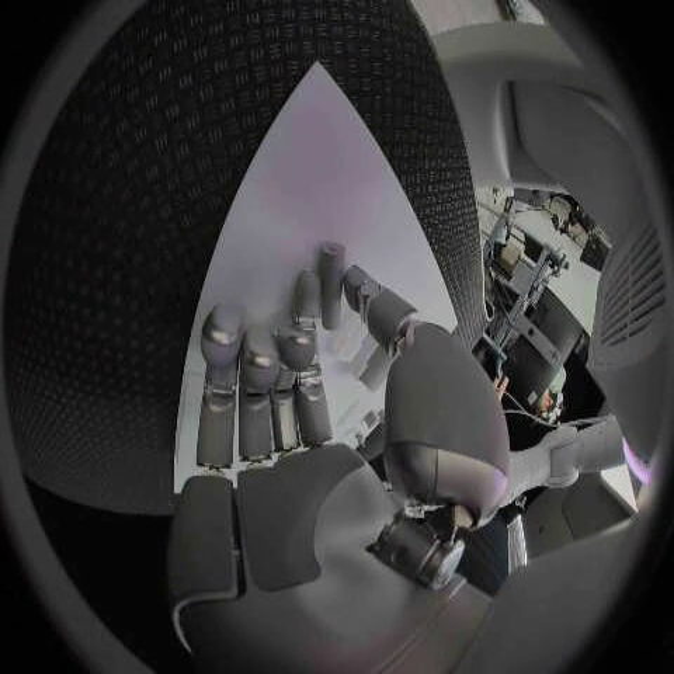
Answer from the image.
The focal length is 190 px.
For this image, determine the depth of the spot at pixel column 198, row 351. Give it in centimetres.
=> 10.9 centimetres
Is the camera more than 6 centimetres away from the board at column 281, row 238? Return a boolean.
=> True
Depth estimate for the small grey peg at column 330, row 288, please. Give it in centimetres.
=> 13.0 centimetres
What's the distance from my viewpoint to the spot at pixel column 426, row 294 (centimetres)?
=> 20.0 centimetres
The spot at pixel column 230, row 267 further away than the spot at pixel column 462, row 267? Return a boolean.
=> False
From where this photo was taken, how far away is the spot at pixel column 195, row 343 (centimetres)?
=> 10.4 centimetres
